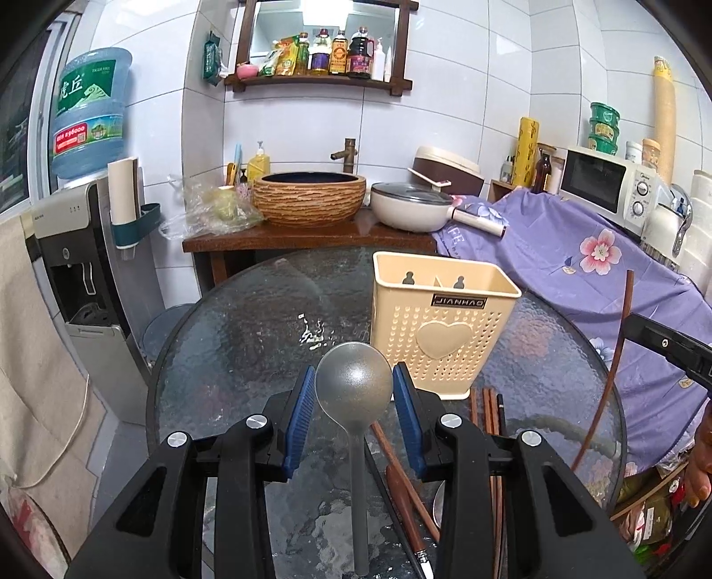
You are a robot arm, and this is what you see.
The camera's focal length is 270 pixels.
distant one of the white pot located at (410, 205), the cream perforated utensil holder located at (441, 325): the white pot
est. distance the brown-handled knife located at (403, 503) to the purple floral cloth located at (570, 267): 877 mm
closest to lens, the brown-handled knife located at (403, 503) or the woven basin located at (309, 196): the brown-handled knife
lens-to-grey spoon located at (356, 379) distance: 115 mm
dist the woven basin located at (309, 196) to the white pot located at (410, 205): 296 mm
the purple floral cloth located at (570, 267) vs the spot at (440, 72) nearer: the purple floral cloth located at (570, 267)
